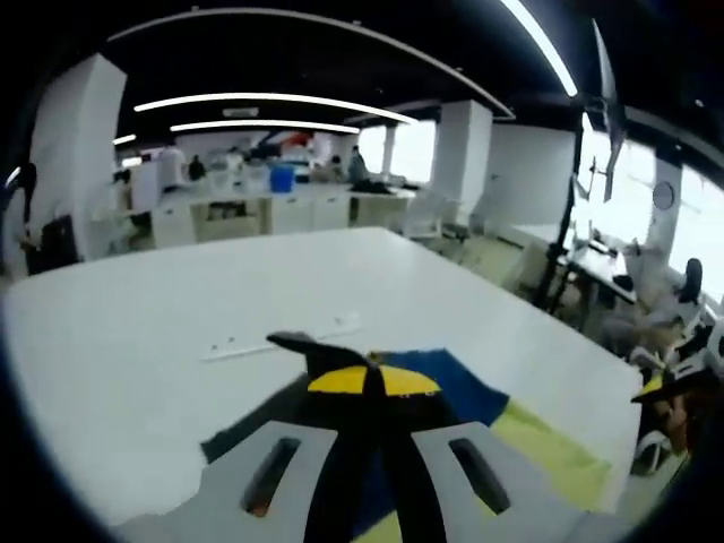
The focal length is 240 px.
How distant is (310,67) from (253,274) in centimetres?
379.9

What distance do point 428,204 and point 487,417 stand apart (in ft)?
7.845

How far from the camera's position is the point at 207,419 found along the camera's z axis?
202 millimetres

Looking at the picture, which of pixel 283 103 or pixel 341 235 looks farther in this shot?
pixel 283 103

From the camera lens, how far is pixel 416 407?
0.244ft

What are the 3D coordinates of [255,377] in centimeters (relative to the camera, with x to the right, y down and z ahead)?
(-16.4, 15.5, 28.6)

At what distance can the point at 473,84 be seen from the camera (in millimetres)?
2438

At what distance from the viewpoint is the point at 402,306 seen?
0.506m

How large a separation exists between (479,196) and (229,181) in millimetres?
3714

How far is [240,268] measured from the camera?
1.893 ft

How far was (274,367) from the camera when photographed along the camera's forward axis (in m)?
0.311

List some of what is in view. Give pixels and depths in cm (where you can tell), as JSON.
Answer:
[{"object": "shirt", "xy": [453, 390], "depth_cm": 30.0}, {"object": "white bench", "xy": [135, 339]}, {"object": "blue container", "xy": [282, 179], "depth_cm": 202.4}]

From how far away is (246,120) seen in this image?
443.8 cm

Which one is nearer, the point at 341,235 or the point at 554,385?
the point at 554,385

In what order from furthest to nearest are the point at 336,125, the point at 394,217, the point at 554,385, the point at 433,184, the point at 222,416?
the point at 336,125, the point at 433,184, the point at 394,217, the point at 554,385, the point at 222,416

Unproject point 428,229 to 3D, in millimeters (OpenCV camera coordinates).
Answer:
(608, -413, 2500)

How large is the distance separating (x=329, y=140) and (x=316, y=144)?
393 millimetres

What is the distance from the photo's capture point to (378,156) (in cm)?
571.7
